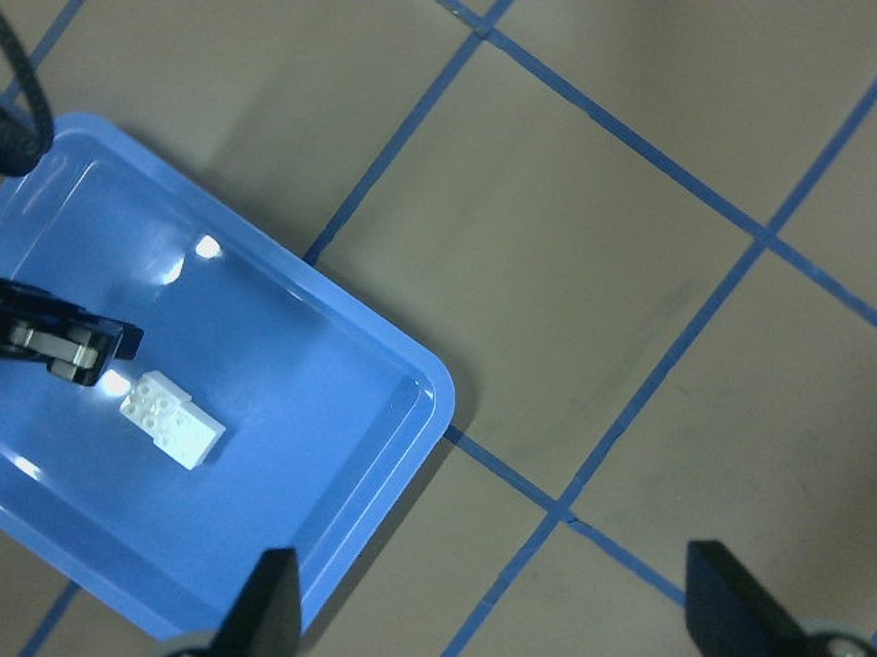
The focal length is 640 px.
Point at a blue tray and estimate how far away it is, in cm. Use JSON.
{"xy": [333, 404], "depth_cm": 44.6}
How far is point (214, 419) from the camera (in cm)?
44.6
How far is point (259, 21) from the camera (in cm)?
43.6
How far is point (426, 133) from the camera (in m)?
0.436
